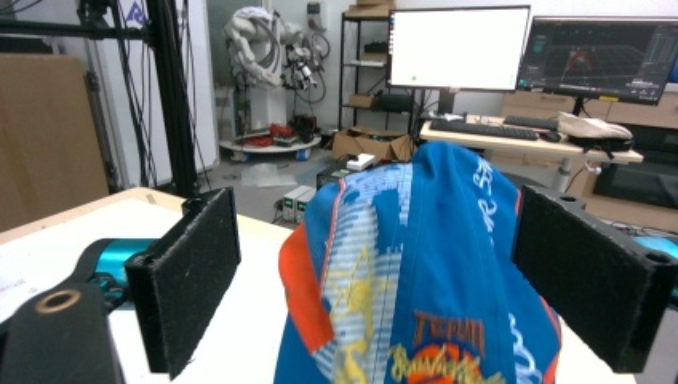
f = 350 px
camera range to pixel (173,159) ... 1.55 m
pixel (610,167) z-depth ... 2.19 m
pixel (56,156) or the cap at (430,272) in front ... the cap at (430,272)
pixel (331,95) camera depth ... 3.57 m
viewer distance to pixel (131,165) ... 1.98 m
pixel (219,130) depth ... 3.11 m
